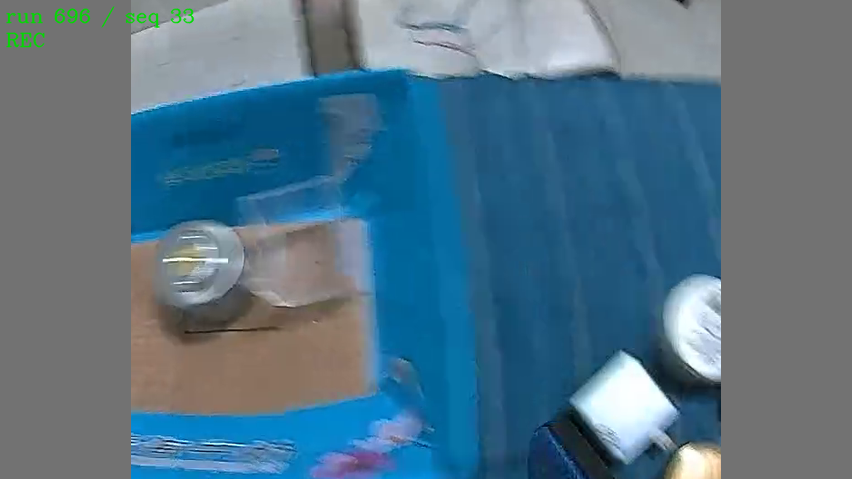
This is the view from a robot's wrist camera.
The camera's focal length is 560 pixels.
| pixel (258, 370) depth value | 16 inches |
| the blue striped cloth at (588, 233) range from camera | 17 inches |
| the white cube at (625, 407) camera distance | 14 inches |
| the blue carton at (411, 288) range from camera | 14 inches |
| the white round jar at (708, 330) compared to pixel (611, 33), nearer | The white round jar at (708, 330) |
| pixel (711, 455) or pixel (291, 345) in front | Pixel (711, 455) |
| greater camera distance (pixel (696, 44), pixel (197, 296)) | Pixel (696, 44) |
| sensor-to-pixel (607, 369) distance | 15 inches |
